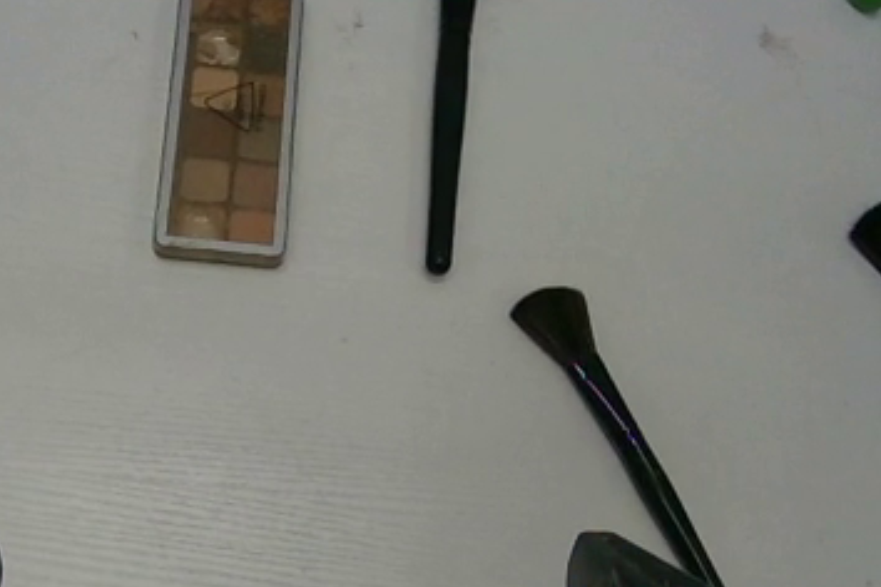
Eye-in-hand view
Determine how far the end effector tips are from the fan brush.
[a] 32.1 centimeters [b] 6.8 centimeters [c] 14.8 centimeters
[a]
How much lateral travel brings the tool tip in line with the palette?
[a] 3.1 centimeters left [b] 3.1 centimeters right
[a]
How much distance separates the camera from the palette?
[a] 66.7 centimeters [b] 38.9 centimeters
[b]
